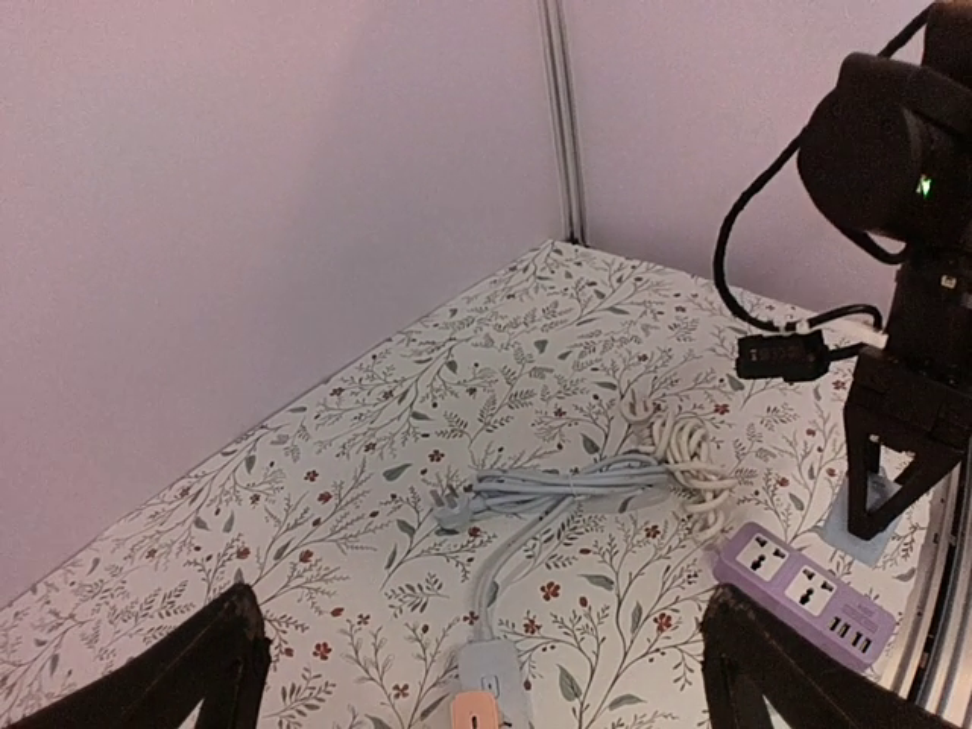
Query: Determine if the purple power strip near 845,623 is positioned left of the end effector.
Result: No.
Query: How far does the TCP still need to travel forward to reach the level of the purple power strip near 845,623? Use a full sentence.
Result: Ignoring sideways offset, the purple power strip near 845,623 is ahead of the fingertips along the tool axis by 11cm.
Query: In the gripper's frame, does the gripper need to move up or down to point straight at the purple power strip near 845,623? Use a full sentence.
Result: To aim directly at the purple power strip near 845,623, the end effector must shift, in its own frame, down.
